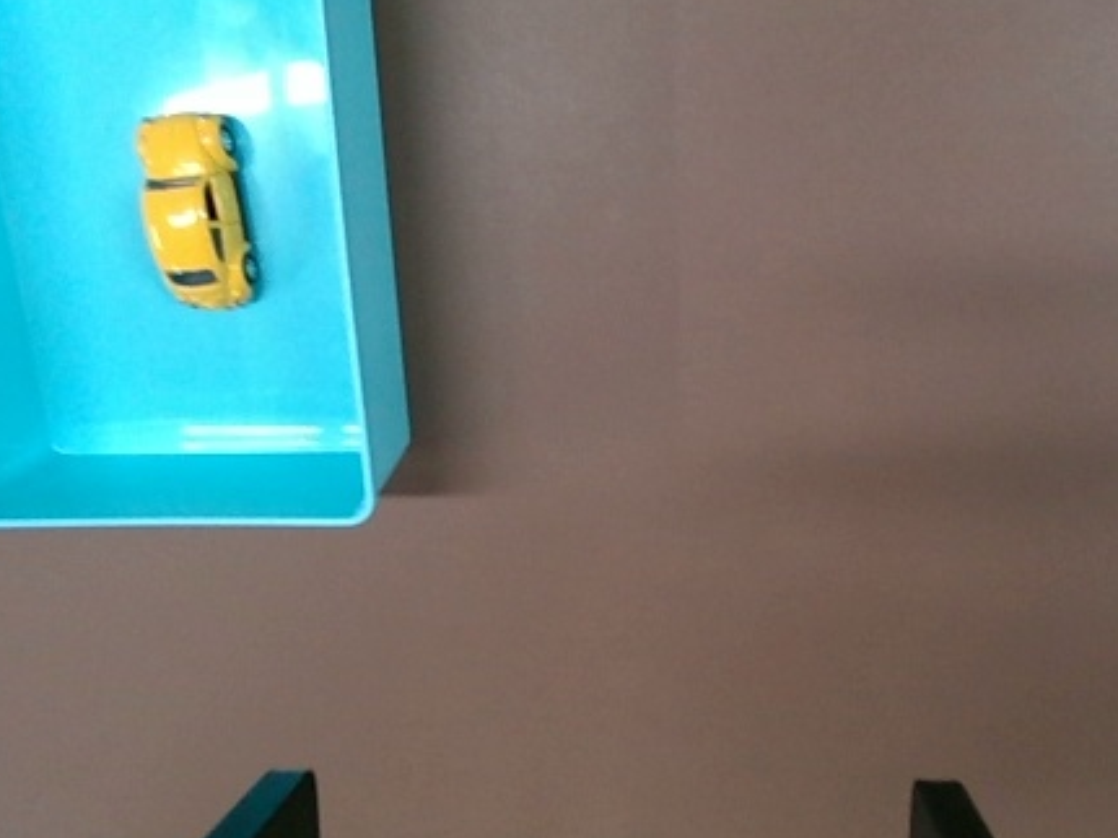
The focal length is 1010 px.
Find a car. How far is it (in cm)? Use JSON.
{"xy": [195, 247], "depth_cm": 53.6}
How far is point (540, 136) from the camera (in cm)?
54.9
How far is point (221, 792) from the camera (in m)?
0.67
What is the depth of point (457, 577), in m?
0.62
